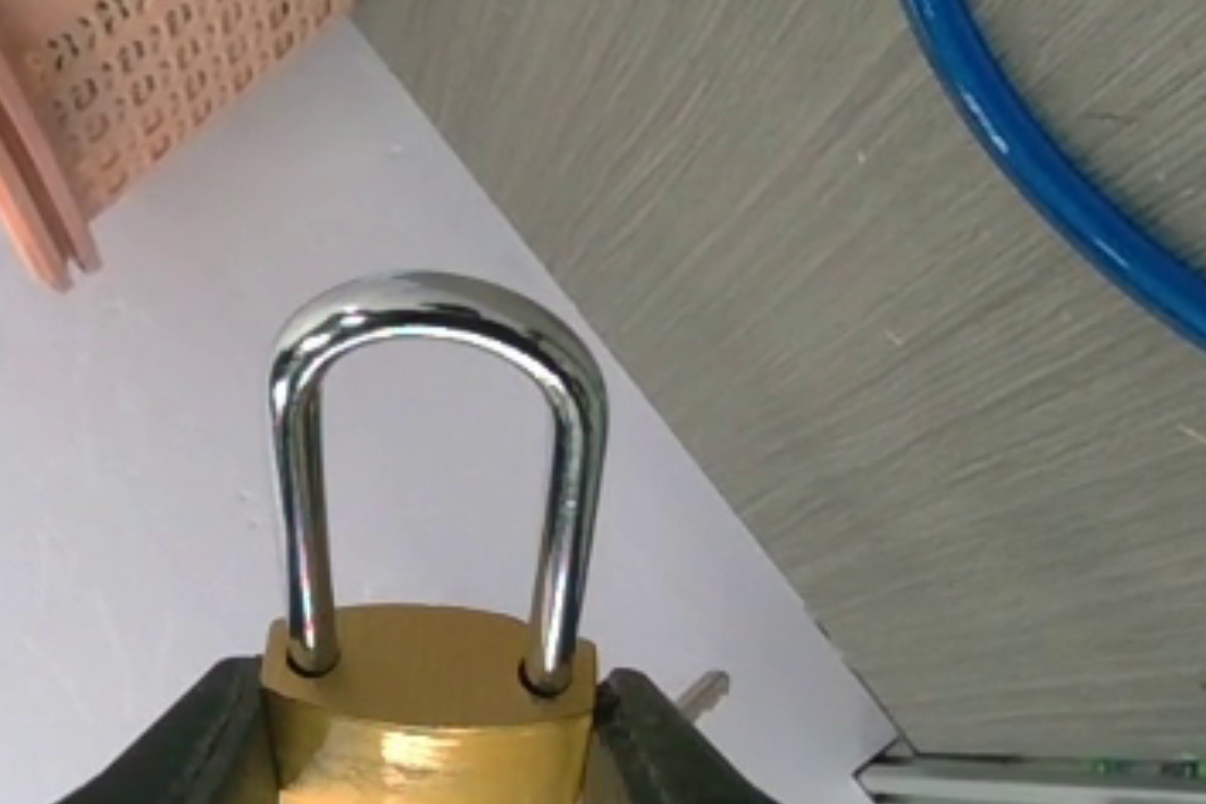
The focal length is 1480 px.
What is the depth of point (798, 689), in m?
0.760
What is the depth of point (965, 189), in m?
0.384
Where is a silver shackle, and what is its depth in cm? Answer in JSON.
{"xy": [417, 301], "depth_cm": 11.6}
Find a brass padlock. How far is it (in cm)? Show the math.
Position in the image: (427, 700)
Endpoints: (283, 556), (586, 563)
Apparent span = sqrt((586 - 283)^2 + (563 - 556)^2) = 303 px
True span ≈ 2.8 cm
Depth = focal length * true span / apparent span = 1480 * 2.8 / 303 = 13.7 cm
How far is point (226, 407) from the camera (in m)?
0.741
